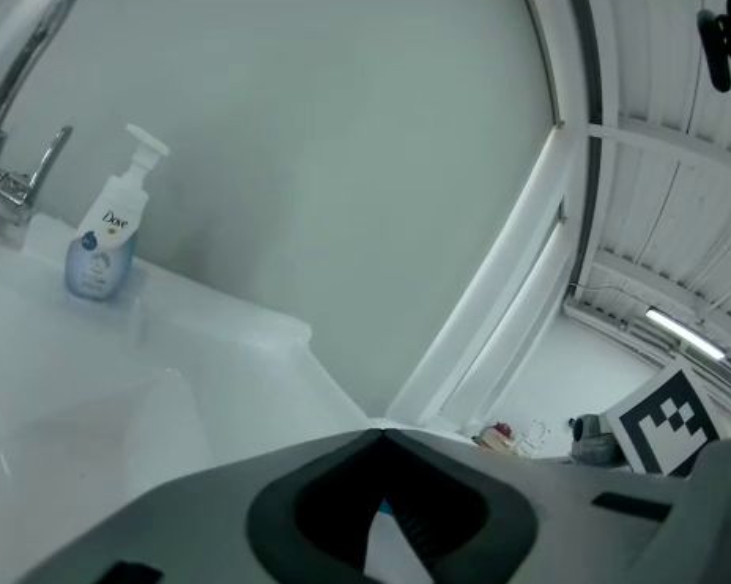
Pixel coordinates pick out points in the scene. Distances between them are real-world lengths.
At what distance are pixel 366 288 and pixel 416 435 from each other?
616 millimetres

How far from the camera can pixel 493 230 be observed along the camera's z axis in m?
1.061

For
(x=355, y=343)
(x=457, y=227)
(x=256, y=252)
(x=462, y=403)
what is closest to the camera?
(x=256, y=252)

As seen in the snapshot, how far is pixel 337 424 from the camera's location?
0.298m

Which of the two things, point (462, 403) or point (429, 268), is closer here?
point (429, 268)

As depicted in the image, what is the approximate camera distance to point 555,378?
2.813m

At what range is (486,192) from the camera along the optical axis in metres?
0.904

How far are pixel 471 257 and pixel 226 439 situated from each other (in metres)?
1.073

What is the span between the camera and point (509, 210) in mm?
1088

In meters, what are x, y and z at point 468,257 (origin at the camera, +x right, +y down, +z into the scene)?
(0.454, -0.160, 1.000)

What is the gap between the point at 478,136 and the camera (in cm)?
74.2

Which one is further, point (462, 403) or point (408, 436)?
point (462, 403)

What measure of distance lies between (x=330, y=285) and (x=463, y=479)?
0.582m

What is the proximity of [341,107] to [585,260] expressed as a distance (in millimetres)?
2951

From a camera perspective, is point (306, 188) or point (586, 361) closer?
point (306, 188)

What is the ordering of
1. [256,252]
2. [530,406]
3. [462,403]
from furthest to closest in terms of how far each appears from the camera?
[530,406] → [462,403] → [256,252]

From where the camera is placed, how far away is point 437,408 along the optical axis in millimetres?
1092

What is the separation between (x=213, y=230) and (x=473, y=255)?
3.235 feet

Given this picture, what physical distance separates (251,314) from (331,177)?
1.128 feet

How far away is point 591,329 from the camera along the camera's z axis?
2.732 m

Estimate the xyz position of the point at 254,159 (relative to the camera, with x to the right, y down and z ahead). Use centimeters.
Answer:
(-20.7, -25.0, 40.3)

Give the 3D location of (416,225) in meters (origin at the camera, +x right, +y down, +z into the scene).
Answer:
(0.159, -0.211, 0.733)

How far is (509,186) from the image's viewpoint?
101.2 cm
